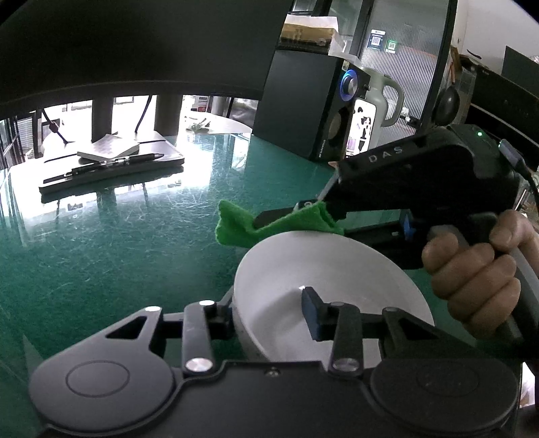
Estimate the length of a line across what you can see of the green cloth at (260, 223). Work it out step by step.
Actual size: about 8.4 cm
Opposite edges: (218, 223), (338, 225)
Apparent size = sqrt((338 - 218)^2 + (225 - 223)^2) = 120 px
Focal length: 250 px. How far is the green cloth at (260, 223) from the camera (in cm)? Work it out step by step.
Depth = focal length * actual size / apparent size = 250 * 8.4 / 120 = 17.5 cm
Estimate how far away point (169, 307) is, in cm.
14.9
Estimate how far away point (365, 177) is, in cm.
13.4
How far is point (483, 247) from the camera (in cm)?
11.1
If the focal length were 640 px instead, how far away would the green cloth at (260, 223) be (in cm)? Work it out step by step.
Depth = focal length * actual size / apparent size = 640 * 8.4 / 120 = 44.8 cm
